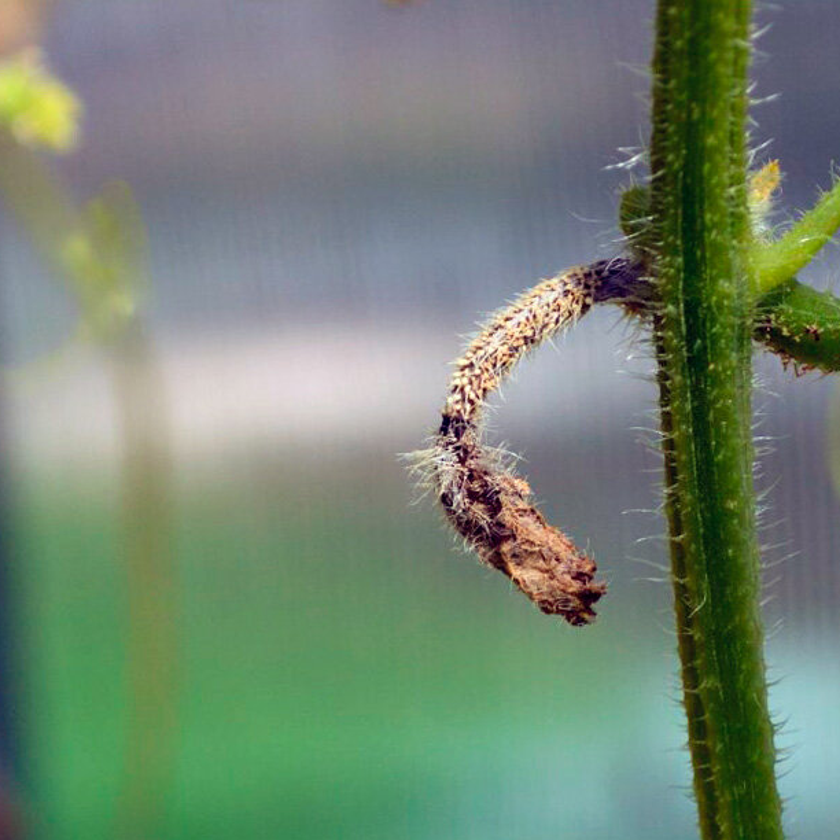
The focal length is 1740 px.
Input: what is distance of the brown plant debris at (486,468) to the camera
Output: Approx. 16.2 cm
